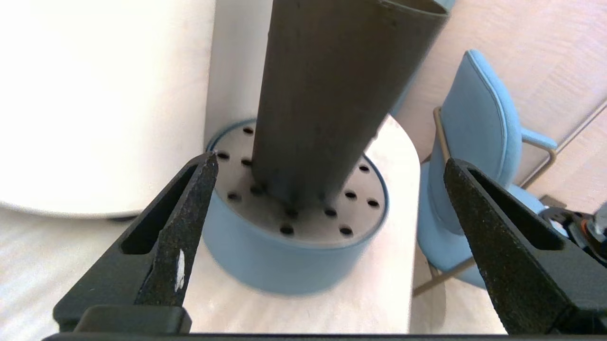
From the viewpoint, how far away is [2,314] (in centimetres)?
14.7

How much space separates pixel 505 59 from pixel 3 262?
125.7 centimetres

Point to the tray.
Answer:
[285,265]

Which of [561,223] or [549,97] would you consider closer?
[561,223]

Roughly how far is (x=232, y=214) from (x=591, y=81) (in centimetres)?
132.3

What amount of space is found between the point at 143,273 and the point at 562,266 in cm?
9.8

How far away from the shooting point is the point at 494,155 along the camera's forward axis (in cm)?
59.2

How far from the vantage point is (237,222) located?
175mm

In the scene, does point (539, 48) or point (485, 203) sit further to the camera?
point (539, 48)

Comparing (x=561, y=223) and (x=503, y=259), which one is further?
(x=561, y=223)

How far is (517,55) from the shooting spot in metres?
0.99

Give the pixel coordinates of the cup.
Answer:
(332, 94)

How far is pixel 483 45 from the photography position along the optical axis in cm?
99.6

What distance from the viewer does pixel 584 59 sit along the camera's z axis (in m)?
0.97

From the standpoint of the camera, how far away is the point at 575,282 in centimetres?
6.9

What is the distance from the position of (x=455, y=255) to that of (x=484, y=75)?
0.45 meters

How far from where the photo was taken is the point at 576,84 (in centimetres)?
101.5

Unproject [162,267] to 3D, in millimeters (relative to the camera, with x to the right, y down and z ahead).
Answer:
(-36, 23, 77)

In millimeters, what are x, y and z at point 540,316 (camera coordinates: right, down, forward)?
(56, 33, 72)
